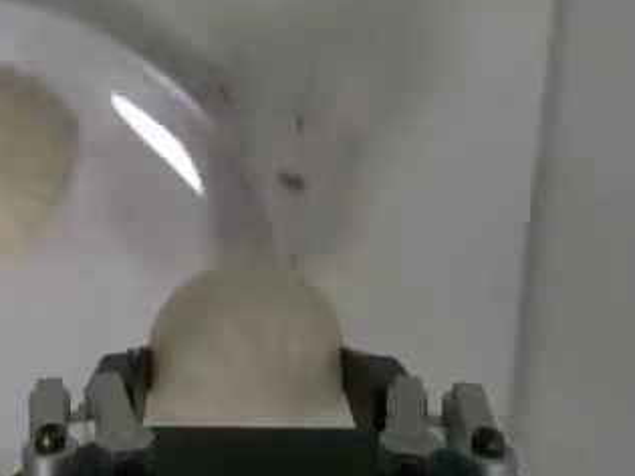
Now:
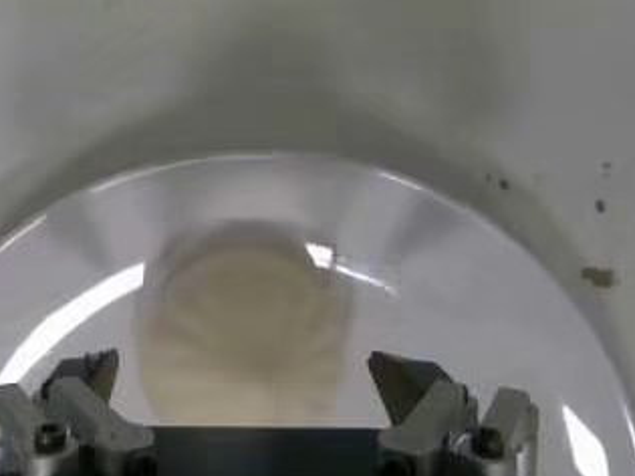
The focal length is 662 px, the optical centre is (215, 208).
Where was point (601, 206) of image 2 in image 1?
[300, 123]
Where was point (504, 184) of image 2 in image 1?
[225, 91]
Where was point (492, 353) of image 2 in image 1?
[194, 226]
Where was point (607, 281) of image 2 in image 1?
[298, 187]
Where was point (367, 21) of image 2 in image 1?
out of view
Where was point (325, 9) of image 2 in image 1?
out of view
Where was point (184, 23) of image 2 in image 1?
out of view
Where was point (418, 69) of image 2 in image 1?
out of view
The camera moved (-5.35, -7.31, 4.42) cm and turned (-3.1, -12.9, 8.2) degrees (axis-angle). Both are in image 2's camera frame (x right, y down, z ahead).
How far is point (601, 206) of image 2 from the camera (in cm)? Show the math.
Match in image 1: (300, 123)
Lens distortion: small
Without the rotation = (300, 123) rotated by (3.1, 12.9, -8.2) degrees = (443, 57)
Disparity in x = 443 − 601 = -158 px
Pixels from centre = 443 − 215 = 228 px
Depth = (focal length × move right − pixels from centre × move ahead) / disparity = (662 × (-5.35) − 228 × 4.42) / (-158) = (-3541.7 − 1007.76) / (-158) = -4549.46 / (-158) = 28.8 cm
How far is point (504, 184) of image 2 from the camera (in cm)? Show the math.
Match in image 1: (225, 91)
Lens distortion: small
Without the rotation = (225, 91) rotated by (3.1, 12.9, -8.2) degrees = (357, 39)
Disparity in x = 357 − 504 = -147 px
Pixels from centre = 357 − 215 = 142 px
Depth = (focal length × move right − pixels from centre × move ahead) / disparity = (662 × (-5.35) − 142 × 4.42) / (-147) = (-3541.7 − 627.64) / (-147) = -4169.34 / (-147) = 28.4 cm
